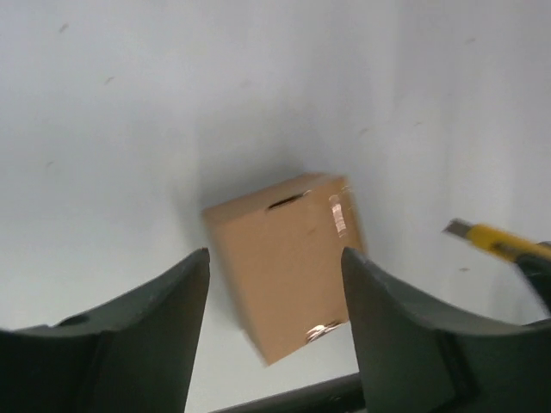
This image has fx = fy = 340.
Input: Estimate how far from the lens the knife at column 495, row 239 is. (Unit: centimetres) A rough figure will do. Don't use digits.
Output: Twenty-four centimetres.
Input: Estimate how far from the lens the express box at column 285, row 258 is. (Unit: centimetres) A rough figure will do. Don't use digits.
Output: Twenty-four centimetres.
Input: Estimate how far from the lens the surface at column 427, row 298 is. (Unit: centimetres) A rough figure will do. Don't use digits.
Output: Nine centimetres.
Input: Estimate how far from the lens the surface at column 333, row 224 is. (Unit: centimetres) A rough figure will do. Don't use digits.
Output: Twenty-five centimetres.
